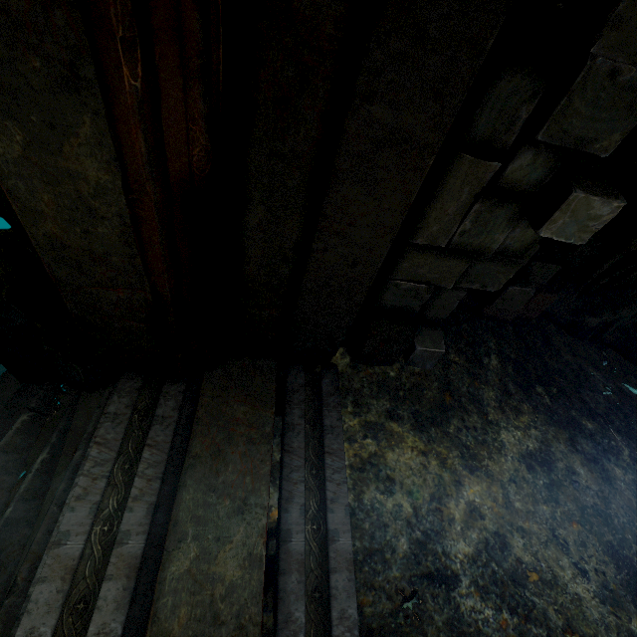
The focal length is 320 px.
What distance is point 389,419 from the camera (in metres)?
2.89

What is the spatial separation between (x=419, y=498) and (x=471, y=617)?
0.72 metres

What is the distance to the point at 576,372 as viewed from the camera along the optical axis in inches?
159

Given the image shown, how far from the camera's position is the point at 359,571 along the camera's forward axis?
2135mm

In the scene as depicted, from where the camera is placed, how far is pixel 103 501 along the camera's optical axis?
6.61ft

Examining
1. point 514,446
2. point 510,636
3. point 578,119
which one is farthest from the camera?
point 514,446

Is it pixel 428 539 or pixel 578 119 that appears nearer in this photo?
pixel 578 119

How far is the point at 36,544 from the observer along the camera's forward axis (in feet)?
6.75

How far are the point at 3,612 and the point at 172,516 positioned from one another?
1.03m

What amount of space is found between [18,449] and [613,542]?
16.9 feet

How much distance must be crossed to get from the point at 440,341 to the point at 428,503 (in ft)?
4.49

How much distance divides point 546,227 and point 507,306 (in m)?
1.63

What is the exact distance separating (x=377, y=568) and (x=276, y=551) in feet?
2.29

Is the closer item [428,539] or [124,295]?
[124,295]

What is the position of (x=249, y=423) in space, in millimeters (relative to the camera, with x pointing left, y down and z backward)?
(538, 817, -2479)

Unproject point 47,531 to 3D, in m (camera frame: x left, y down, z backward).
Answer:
(1.79, 1.41, -2.11)

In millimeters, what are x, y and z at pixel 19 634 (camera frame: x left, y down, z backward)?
(1483, 1567, -1579)

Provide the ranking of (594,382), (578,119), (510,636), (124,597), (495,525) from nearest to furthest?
(578,119) < (124,597) < (510,636) < (495,525) < (594,382)

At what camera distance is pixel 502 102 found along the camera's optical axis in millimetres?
1669

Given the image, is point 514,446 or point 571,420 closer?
point 514,446

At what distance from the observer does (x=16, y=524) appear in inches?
90.8

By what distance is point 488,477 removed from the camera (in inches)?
108

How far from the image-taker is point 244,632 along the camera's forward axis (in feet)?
5.76
